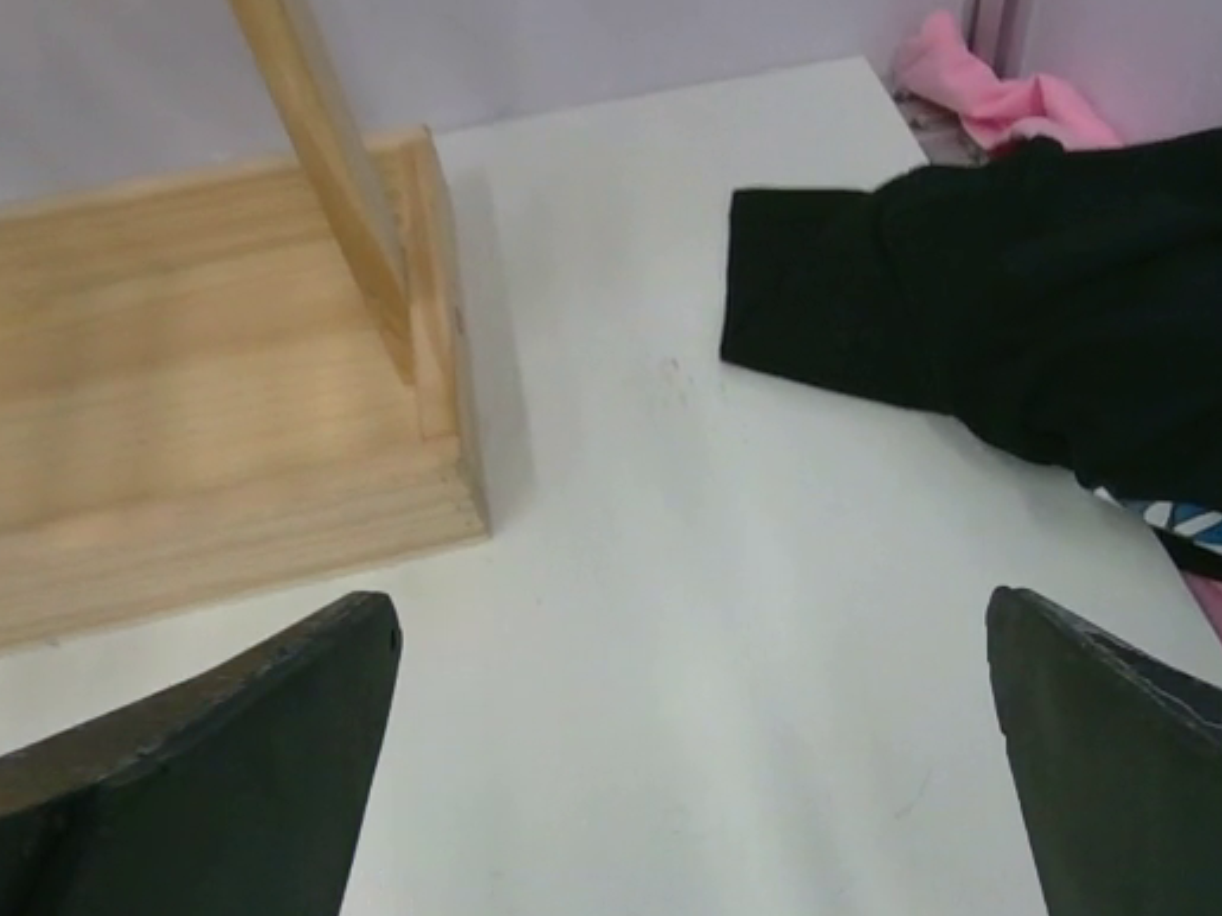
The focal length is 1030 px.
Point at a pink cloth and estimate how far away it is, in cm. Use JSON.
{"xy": [1026, 107], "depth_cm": 57.4}
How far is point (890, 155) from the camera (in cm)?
57.4
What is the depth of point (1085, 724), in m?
0.11
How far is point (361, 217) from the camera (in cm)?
39.9
